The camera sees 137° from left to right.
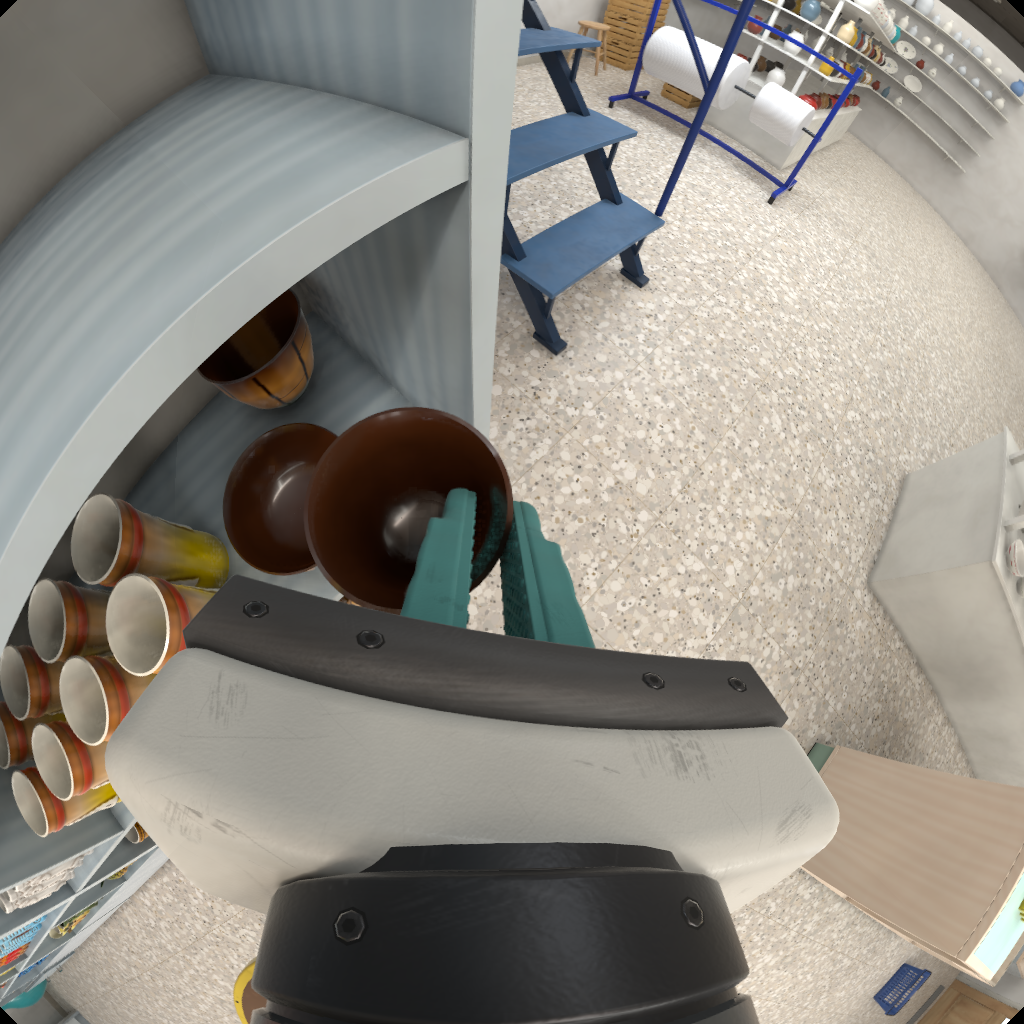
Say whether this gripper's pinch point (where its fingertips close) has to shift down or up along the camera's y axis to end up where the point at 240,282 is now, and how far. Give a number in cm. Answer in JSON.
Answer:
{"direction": "up", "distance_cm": 7.9}

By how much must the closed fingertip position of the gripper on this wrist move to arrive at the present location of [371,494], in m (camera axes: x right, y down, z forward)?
(-0.058, -0.012, 0.016)

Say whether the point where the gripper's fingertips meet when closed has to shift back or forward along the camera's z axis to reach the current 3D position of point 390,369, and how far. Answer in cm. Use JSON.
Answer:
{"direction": "forward", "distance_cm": 28.3}

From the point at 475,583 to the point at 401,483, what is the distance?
80 millimetres

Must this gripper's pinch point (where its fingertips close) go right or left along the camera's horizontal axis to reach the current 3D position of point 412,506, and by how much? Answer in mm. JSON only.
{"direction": "left", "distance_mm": 41}

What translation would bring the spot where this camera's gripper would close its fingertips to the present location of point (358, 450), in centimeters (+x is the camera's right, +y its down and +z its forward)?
(-5.6, -3.0, -1.0)

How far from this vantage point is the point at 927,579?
106.1cm

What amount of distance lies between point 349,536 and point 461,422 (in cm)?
7.3

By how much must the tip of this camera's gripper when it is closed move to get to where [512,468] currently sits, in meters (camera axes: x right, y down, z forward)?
(0.012, -0.144, 1.188)

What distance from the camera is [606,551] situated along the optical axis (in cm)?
133.3

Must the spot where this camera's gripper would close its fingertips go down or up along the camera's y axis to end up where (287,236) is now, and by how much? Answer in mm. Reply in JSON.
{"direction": "up", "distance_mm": 94}

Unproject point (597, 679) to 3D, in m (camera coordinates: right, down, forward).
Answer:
(0.015, 0.029, 0.069)

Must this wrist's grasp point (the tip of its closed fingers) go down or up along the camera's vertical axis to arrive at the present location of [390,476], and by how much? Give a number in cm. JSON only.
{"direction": "up", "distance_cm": 2.1}

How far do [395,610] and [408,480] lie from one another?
80 mm

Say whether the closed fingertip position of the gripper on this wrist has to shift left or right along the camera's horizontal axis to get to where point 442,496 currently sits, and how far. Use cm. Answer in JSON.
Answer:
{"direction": "left", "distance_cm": 2.5}

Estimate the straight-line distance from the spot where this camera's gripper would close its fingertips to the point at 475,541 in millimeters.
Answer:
18

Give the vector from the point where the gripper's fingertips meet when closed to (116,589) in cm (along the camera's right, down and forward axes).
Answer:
(-32.5, 6.2, 6.5)

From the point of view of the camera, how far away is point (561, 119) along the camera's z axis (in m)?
1.046

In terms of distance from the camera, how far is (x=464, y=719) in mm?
54

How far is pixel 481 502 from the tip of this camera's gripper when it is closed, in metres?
0.013
